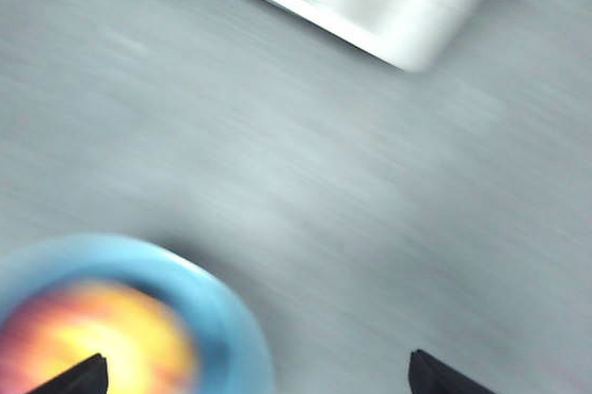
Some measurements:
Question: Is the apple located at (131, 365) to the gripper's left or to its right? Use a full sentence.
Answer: To grasp the apple located at (131, 365), the jaws have to slide left.

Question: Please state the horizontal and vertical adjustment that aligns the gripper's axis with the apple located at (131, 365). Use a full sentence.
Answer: The alignment correction needed for the apple located at (131, 365) in gripper coordinates is 5.0 centimeters left and 3.6 centimeters down.

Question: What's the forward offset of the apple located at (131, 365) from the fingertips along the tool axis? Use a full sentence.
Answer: The remaining forward travel before the fingers are even with the apple located at (131, 365) is 5.3 centimeters.

